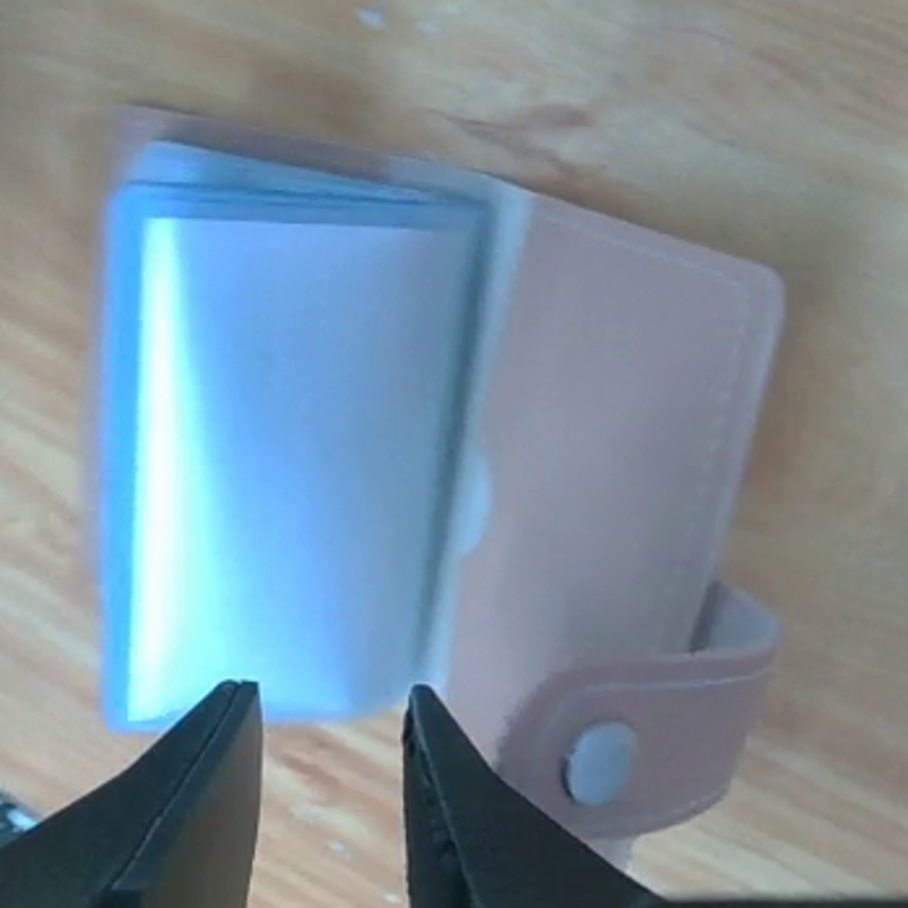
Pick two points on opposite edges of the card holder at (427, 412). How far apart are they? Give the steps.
Real span ~ 10.3 cm
Edges: (388, 705), (489, 176)
Apparent span = sqrt((489 - 388)**2 + (705 - 176)**2) = 539 px
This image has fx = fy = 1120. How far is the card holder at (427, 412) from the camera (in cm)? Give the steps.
Distance from the camera = focal length * real span / apparent span = 1120 * 10.3 / 539 = 21.4 cm
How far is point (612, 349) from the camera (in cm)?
18.5
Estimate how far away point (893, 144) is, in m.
0.173
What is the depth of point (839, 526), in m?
0.193
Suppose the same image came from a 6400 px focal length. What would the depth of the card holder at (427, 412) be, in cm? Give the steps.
Distance from the camera = focal length * real span / apparent span = 6400 * 10.3 / 539 = 122.3 cm
